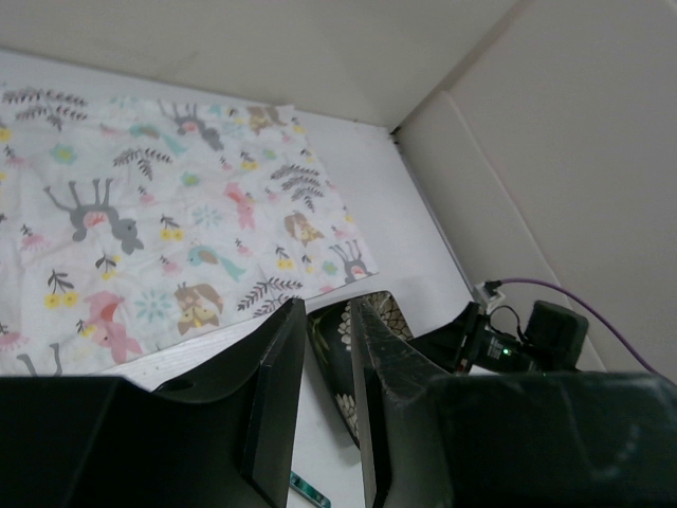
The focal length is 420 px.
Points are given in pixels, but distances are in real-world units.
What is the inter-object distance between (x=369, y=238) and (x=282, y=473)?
0.645 meters

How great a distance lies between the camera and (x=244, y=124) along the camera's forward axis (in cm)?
68.1

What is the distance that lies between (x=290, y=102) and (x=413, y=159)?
36.5 cm

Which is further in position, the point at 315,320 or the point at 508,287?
the point at 508,287

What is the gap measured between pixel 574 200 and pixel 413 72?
0.404 metres

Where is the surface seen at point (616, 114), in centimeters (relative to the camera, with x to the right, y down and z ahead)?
(47.0, -24.8, 69.9)

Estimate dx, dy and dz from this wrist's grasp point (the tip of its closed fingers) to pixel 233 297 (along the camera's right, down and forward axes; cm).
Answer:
(-12.9, 3.1, 36.7)

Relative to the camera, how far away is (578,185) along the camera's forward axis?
0.756 meters

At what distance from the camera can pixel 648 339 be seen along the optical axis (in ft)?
2.294

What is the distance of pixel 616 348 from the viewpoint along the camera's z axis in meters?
0.738

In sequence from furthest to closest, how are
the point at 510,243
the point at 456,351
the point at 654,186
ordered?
the point at 510,243 → the point at 654,186 → the point at 456,351

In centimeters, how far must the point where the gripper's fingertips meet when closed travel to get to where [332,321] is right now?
40.7

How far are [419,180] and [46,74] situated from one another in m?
0.745

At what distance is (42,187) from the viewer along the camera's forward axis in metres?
0.436

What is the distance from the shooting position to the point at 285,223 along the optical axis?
63.0cm

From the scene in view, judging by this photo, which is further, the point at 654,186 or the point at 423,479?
the point at 654,186

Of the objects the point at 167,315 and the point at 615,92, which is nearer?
the point at 167,315

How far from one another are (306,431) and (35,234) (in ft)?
1.184

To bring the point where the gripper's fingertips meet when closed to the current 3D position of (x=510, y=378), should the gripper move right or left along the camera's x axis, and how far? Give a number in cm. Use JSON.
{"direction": "right", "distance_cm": 2.0}

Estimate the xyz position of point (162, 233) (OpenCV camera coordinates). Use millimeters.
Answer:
(-216, -32, 497)

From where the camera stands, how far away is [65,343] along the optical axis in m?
0.385

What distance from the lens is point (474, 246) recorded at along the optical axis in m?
0.915

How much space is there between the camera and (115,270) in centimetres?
44.2

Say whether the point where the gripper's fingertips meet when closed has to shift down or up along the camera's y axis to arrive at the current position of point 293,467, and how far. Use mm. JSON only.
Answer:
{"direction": "down", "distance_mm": 217}

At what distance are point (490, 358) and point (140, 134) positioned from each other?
0.563 m

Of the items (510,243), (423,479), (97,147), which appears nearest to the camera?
(423,479)

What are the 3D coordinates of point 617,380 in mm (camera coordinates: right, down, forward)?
(23, 10, 34)
